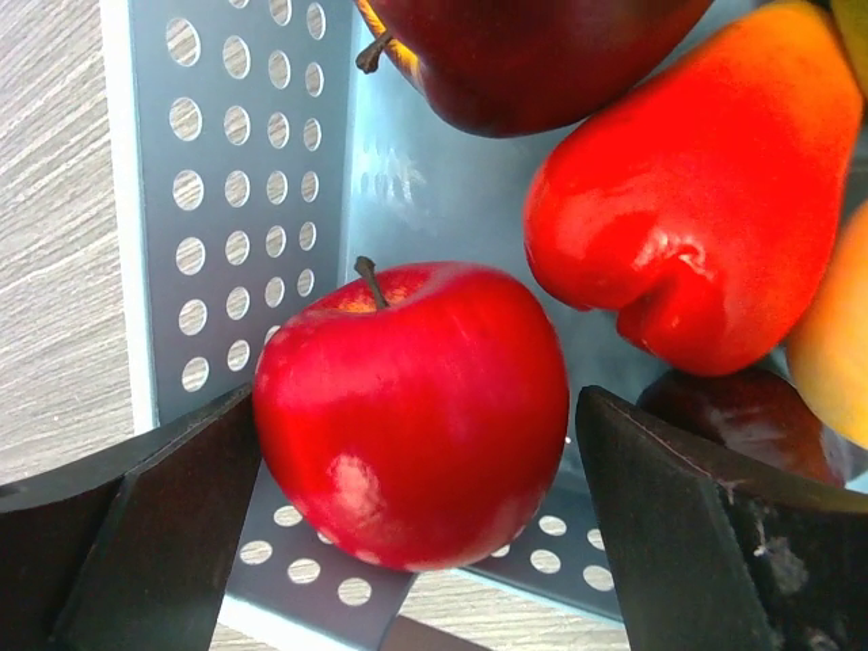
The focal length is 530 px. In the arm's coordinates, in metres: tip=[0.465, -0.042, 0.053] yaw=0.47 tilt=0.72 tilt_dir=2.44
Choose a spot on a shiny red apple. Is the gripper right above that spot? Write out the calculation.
Shiny red apple: at (421, 366)
Going straight down, the gripper lands at: (418, 395)
Offset right in the picture ≈ 0.015 m
Offset up in the picture ≈ 0.020 m
Picture right, in the arm's axes = (cos(yaw), sin(yaw)) = (cos(0.47), sin(0.47)) = (0.892, 0.453)
Picture up, in the arm's axes = (-sin(yaw), cos(yaw)) = (-0.453, 0.892)
Move = offset right · picture right + offset up · picture up = 0.015 · (0.892, 0.453) + 0.020 · (-0.453, 0.892) = (0.004, 0.025) m
New position = tip + move = (0.465, -0.042) + (0.004, 0.025) = (0.469, -0.017) m
Length of the move = √(0.004² + 0.025²) = 0.025 m
Lined up (within 0.02 m)? 0.025 ≥ 0.02, so no
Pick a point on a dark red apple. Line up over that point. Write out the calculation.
Dark red apple: at (529, 54)
Going straight down, the gripper lands at: (418, 395)
Offset right in the picture ≈ 0.032 m
Offset up in the picture ≈ 0.077 m
Picture right, in the arm's axes = (cos(yaw), sin(yaw)) = (cos(0.47), sin(0.47)) = (0.892, 0.453)
Picture up, in the arm's axes = (-sin(yaw), cos(yaw)) = (-0.453, 0.892)
Move = offset right · picture right + offset up · picture up = 0.032 · (0.892, 0.453) + 0.077 · (-0.453, 0.892) = (-0.006, 0.083) m
New position = tip + move = (0.465, -0.042) + (-0.006, 0.083) = (0.459, 0.041) m
Length of the move = √((-0.006)² + 0.083²) = 0.083 m
Lined up before the move (within 0.02 m)? 0.083 ≥ 0.02, so no
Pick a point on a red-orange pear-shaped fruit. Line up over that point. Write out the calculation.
Red-orange pear-shaped fruit: at (692, 190)
Going straight down, the gripper lands at: (418, 395)
Offset right in the picture ≈ 0.062 m
Offset up in the picture ≈ 0.054 m
Picture right, in the arm's axes = (cos(yaw), sin(yaw)) = (cos(0.47), sin(0.47)) = (0.892, 0.453)
Picture up, in the arm's axes = (-sin(yaw), cos(yaw)) = (-0.453, 0.892)
Move = offset right · picture right + offset up · picture up = 0.062 · (0.892, 0.453) + 0.054 · (-0.453, 0.892) = (0.031, 0.076) m
New position = tip + move = (0.465, -0.042) + (0.031, 0.076) = (0.496, 0.034) m
Length of the move = √(0.031² + 0.076²) = 0.082 m
Lined up before the move (within 0.02 m)? 0.082 ≥ 0.02, so no
